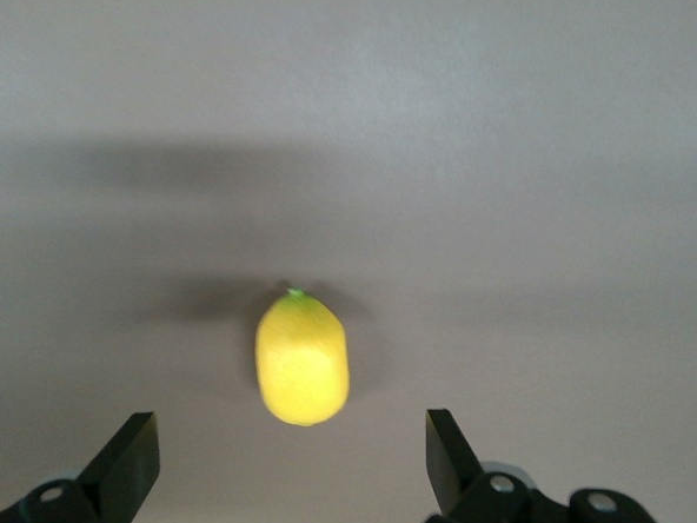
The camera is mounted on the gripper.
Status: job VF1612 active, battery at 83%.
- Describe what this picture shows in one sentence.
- A yellow lemon with a greenish tip sits on a plain grey surface, with two black gripper fingers at the bottom left and bottom right.
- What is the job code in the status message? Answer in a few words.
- Job code VF1612
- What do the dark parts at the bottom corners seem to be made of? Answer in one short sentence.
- They look like hard black plastic or black-coated metal.
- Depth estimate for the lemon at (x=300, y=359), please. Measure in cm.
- 26.8 centimeters
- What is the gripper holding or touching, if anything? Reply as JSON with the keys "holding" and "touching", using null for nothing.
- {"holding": null, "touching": null}
